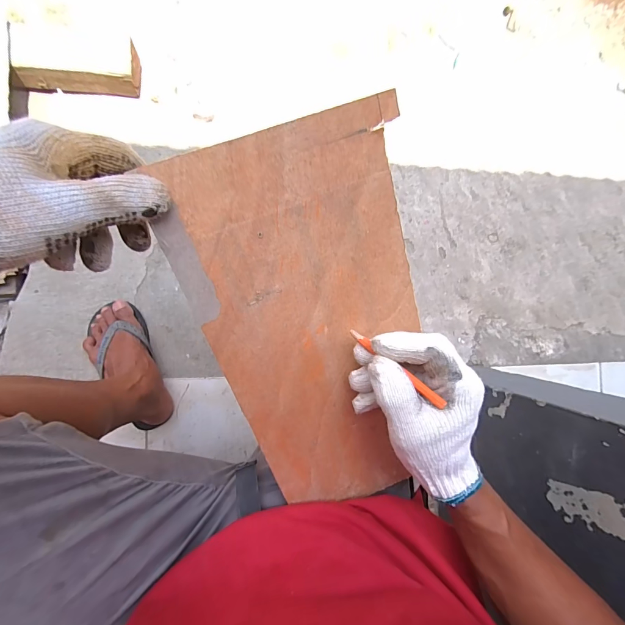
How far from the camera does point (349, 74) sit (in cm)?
100.8

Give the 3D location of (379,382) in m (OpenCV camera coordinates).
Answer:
(0.052, 0.055, 0.267)

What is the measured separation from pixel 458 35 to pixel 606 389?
1.12 meters

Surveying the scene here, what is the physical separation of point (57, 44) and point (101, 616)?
1154 millimetres

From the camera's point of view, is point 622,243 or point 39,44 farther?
point 622,243

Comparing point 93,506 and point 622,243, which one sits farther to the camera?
point 622,243

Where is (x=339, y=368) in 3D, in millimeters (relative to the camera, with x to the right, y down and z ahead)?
(26, 54, 324)

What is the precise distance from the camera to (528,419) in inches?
19.58

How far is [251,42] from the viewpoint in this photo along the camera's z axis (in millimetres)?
968

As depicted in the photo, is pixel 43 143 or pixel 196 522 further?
pixel 196 522

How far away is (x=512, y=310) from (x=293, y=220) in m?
0.79

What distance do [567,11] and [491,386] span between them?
4.533 feet

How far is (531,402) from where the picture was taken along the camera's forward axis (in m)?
0.49

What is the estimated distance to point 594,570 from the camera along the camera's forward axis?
1.306 ft

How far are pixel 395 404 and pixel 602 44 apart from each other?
5.309ft

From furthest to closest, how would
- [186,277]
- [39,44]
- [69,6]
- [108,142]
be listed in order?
[69,6] > [39,44] > [186,277] > [108,142]

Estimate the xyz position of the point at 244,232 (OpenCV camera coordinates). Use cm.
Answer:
(-5.2, -6.1, 26.1)

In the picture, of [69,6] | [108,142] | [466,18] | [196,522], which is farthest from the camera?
[466,18]

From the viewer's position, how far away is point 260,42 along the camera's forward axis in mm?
973

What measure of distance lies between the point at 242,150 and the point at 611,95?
1.48 metres

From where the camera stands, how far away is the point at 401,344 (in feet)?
0.88

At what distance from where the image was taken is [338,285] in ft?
0.97

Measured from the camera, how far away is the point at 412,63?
1.05 meters
